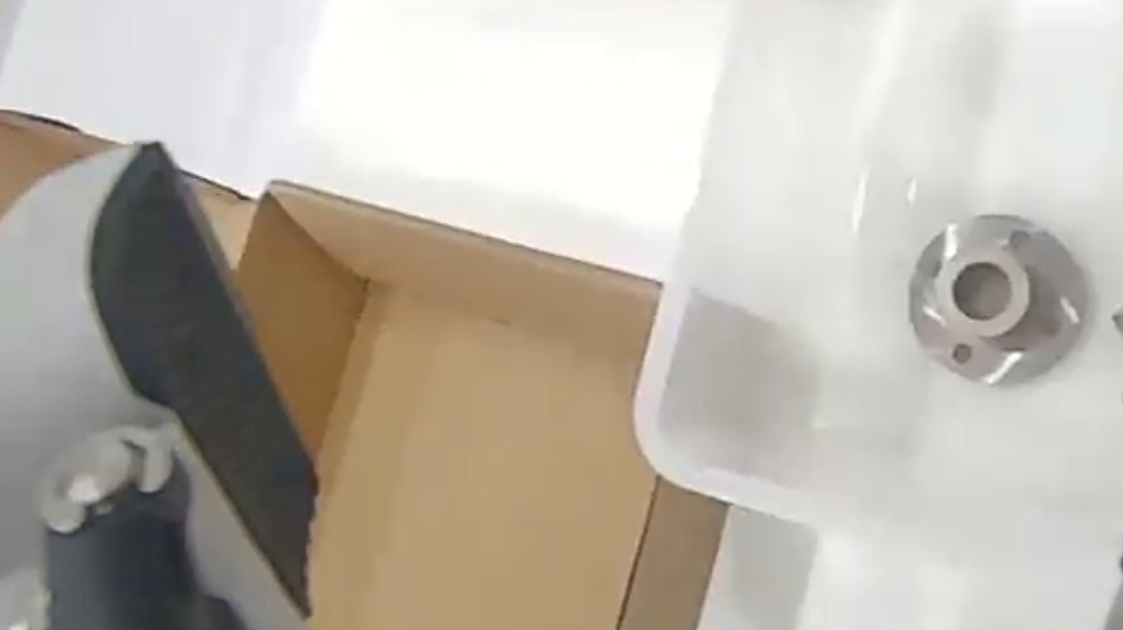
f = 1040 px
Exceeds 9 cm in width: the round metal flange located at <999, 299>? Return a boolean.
false
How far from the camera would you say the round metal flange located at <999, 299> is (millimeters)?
about 329 mm
